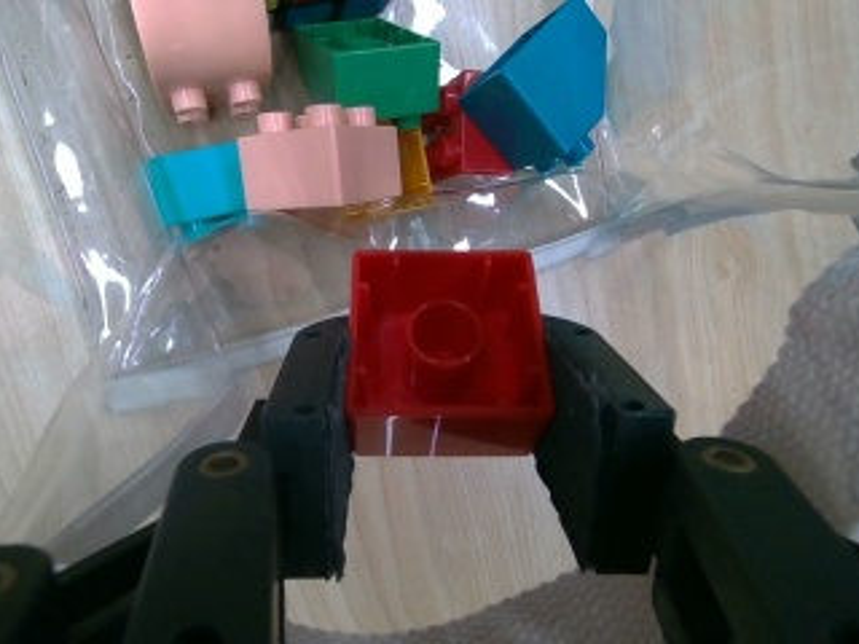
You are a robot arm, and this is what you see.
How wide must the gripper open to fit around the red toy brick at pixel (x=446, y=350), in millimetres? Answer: roughly 30 mm
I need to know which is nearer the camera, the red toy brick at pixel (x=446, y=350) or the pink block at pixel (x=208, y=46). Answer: The closer one is the red toy brick.
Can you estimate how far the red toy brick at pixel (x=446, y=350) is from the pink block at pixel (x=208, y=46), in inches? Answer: Looks like 4.3 in.
